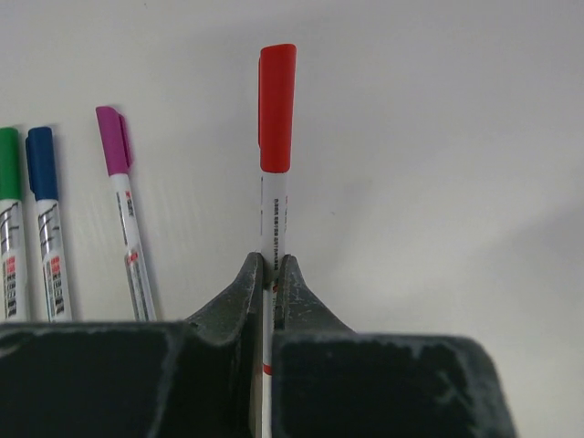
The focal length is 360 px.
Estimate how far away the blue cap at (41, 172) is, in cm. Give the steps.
Real span: about 4.0 cm
Edges: (37, 128), (44, 199)
Span in pixels = sqrt((44 - 37)^2 + (199 - 128)^2) = 71 px
Distance from the camera = focal length * real span / span in pixels = 360 * 4.0 / 71 = 20.3 cm
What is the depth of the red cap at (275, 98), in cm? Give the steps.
Real span: about 4.1 cm
Edges: (271, 171), (278, 45)
Span in pixels = sqrt((278 - 271)^2 + (171 - 45)^2) = 126 px
Distance from the camera = focal length * real span / span in pixels = 360 * 4.1 / 126 = 11.7 cm
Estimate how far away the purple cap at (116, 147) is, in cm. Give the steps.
Real span: about 4.0 cm
Edges: (108, 106), (121, 173)
Span in pixels = sqrt((121 - 108)^2 + (173 - 106)^2) = 68 px
Distance from the camera = focal length * real span / span in pixels = 360 * 4.0 / 68 = 21.2 cm
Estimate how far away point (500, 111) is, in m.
0.295
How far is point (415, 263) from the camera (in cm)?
25.2
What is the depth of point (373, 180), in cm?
25.4
